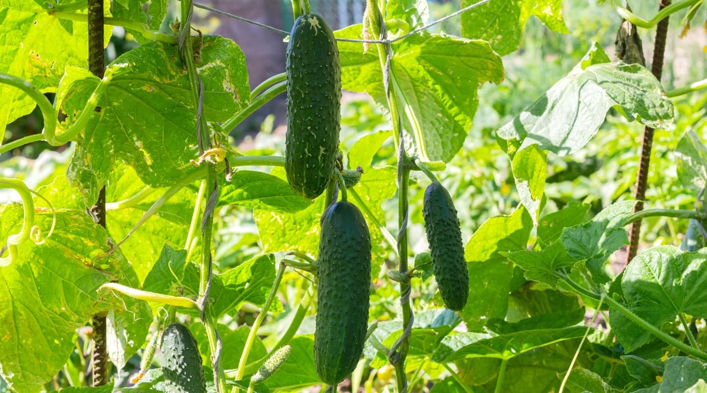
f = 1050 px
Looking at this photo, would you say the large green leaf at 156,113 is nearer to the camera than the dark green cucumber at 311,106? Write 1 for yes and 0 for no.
0
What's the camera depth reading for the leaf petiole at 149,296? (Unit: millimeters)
738 millimetres
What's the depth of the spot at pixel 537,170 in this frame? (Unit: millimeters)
976 millimetres
